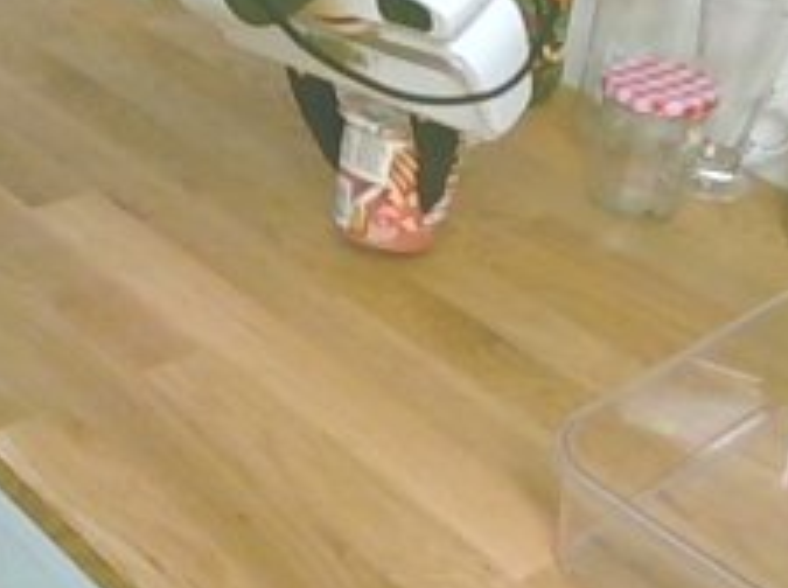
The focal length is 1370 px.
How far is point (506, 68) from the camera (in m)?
0.716
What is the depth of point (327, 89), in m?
0.822
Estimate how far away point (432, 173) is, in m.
0.818
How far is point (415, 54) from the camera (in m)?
0.733
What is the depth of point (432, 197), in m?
0.838
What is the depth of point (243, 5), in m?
0.589
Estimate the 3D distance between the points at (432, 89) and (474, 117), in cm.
2.8
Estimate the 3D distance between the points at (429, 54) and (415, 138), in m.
0.080
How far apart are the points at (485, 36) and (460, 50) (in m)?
0.015
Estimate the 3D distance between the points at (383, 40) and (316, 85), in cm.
8.7
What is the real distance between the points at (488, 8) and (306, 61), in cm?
13.3
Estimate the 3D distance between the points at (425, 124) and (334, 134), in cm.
8.7
